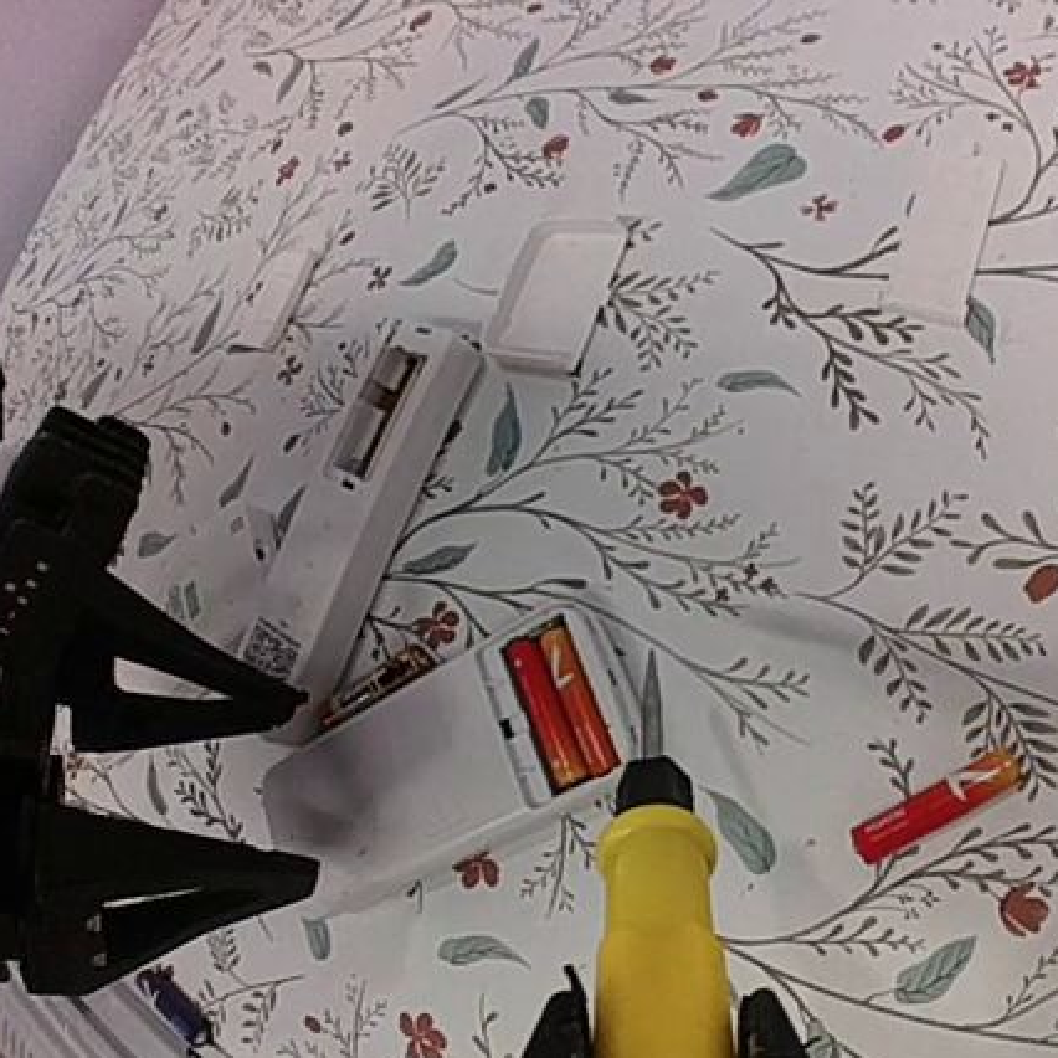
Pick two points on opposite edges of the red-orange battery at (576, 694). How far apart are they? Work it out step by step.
Actual span ≈ 4.1 cm
Edges: (551, 632), (607, 773)
Span in pixels = sqrt((607 - 551)^2 + (773 - 632)^2) = 152 px
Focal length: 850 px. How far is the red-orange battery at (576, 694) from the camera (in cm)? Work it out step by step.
Depth = focal length * actual span / span in pixels = 850 * 4.1 / 152 = 22.9 cm
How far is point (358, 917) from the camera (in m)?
0.25
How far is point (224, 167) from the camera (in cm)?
40.1
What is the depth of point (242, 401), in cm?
33.4
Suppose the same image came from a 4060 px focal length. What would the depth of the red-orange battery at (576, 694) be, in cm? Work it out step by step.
Depth = focal length * actual span / span in pixels = 4060 * 4.1 / 152 = 109.5 cm
